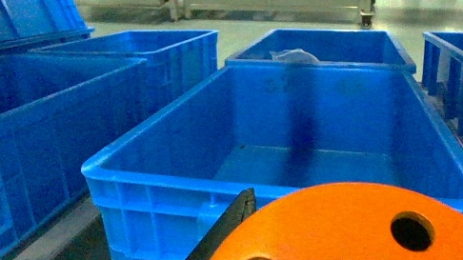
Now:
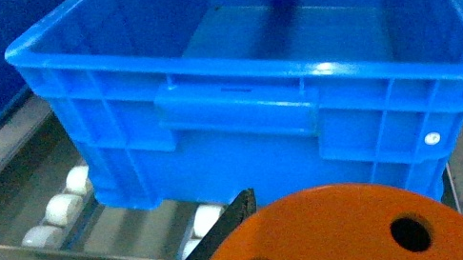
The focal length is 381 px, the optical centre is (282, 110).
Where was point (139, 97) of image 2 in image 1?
[183, 212]
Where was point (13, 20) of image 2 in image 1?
[70, 144]
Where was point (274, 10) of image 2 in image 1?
[293, 151]
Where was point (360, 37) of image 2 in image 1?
[372, 179]
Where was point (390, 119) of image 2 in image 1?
hidden
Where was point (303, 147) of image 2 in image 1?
out of view
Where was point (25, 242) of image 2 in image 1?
out of view
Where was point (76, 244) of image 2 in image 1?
out of view
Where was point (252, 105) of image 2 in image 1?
hidden
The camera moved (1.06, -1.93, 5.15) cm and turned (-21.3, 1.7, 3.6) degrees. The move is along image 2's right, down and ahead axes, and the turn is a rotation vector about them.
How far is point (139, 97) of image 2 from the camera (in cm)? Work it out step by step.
Match in image 1: (183, 212)
Lens distortion: small
With the camera's turn undone = (183, 212) rotated by (21.3, -1.7, -3.6) degrees = (176, 74)
Disparity in x = 176 - 139 = 37 px
Pixels from centre = 176 - 282 = -106 px
Depth = (focal length · move right - pixels from centre · move ahead) / disparity = (381 · 1.06 - (-106) · 5.15) / 37 = (403.86 - (-545.9)) / 37 = 949.76 / 37 = 25.7 cm
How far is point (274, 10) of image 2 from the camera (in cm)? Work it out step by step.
Match in image 1: (293, 151)
Lens distortion: small
With the camera's turn undone = (293, 151) rotated by (21.3, -1.7, -3.6) degrees = (280, 6)
Disparity in x = 280 - 274 = 6 px, too small to triangulate
Estimated depth ≈ 63.9 cm
